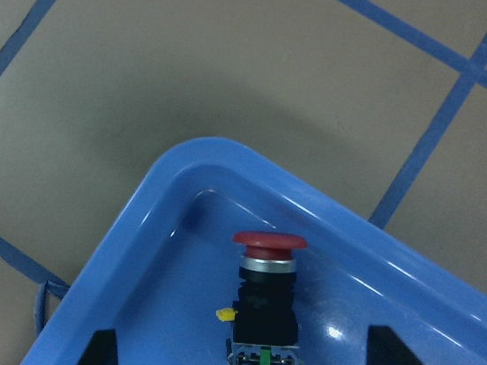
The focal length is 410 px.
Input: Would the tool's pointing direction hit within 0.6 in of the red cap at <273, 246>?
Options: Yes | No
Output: No
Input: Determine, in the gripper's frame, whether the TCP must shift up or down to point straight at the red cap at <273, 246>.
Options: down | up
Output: up
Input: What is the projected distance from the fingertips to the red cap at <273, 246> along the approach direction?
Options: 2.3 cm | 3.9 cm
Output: 3.9 cm
